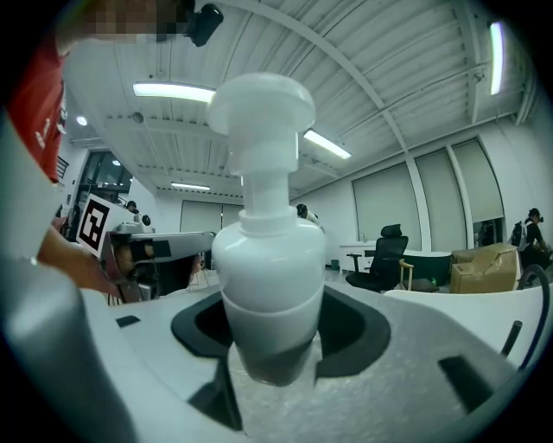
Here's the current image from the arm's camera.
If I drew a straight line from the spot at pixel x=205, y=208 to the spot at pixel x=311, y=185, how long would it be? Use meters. It's about 4.55 metres.
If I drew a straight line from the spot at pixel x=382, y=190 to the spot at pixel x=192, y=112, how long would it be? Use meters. It's about 4.17 metres.
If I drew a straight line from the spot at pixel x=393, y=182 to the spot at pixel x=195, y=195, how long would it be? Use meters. It's about 6.84 metres.
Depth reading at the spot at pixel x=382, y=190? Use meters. Its depth is about 2.67 metres.
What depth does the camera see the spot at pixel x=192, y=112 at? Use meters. The spot at pixel x=192, y=112 sits about 1.46 metres away.
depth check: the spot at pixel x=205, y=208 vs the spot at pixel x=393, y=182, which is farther That would be the spot at pixel x=205, y=208.
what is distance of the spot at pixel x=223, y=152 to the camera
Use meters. The spot at pixel x=223, y=152 sits about 2.64 metres away.
